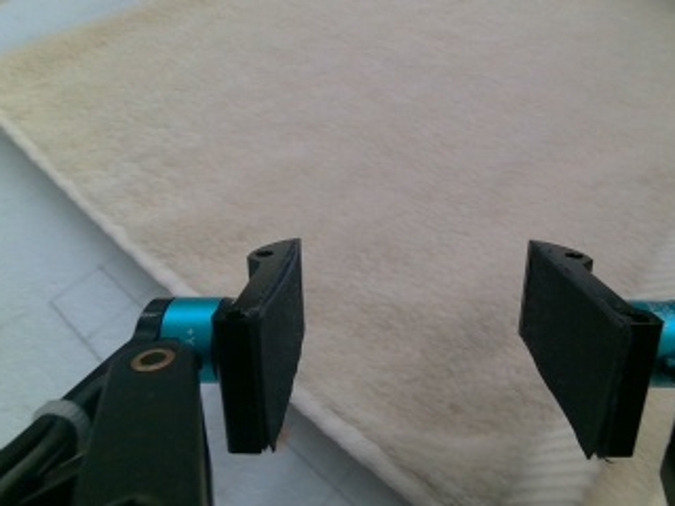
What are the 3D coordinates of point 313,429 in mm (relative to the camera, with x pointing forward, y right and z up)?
(134, -7, -51)

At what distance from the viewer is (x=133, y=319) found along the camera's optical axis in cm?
16.2

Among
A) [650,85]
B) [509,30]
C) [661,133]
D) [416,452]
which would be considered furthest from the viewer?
[509,30]

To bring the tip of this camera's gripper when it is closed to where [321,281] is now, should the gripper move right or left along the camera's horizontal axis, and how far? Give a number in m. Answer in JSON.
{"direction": "left", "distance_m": 0.023}

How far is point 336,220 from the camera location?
184 mm

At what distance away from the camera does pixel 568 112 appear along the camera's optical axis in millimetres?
220

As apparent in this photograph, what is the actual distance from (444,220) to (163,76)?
17.9 centimetres

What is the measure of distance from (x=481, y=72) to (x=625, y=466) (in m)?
0.203

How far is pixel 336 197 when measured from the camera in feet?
0.630

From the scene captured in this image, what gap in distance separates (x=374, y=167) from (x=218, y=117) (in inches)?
3.43

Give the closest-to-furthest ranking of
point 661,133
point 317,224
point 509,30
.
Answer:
point 317,224 → point 661,133 → point 509,30

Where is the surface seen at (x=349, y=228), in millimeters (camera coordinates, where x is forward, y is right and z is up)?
(181, 5, 10)

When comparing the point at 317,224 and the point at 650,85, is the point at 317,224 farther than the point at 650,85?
No

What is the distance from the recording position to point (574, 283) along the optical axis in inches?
3.14

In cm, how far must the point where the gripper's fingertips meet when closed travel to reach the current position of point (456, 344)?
4.6

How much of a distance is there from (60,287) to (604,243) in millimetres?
203

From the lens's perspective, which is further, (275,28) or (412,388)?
(275,28)

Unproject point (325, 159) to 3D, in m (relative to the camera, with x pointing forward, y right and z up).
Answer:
(0.208, -0.005, 0.042)

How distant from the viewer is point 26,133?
229 millimetres

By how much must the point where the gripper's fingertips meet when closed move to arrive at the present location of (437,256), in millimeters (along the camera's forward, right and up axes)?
(57, 20, 6)

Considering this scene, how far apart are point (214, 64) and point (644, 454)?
267 millimetres

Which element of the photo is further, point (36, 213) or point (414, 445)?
point (36, 213)

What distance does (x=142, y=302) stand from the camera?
0.544 ft

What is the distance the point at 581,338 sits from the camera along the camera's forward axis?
7.6 cm

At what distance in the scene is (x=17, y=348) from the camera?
15.7 cm

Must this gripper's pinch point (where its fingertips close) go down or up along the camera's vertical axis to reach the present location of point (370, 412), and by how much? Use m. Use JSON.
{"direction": "down", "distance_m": 0.040}

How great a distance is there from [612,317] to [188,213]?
0.163m
